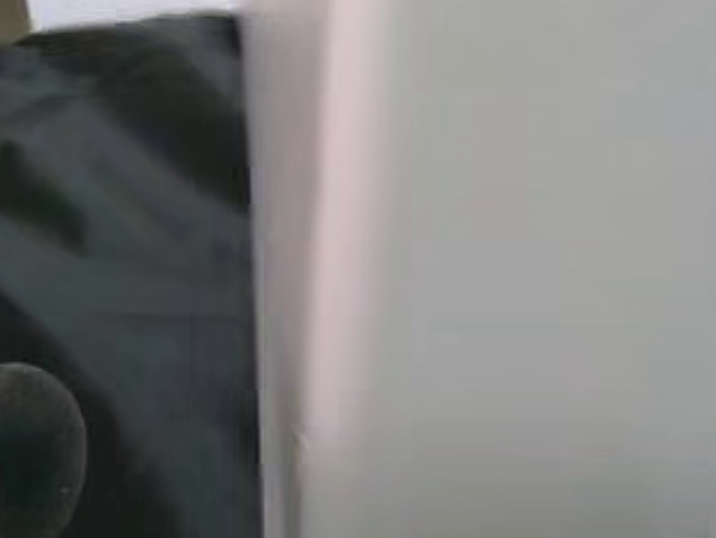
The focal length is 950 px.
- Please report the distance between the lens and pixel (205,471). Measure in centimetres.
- That's 19.4 cm.
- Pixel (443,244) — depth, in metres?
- 0.059 m from the camera.
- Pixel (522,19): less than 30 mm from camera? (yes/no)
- no
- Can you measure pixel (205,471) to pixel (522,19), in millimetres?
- It comes to 156 mm.
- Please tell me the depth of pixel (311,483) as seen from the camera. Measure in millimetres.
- The camera is 68 mm from pixel (311,483).
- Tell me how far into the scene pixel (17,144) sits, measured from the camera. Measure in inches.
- 13.3 in, roughly.
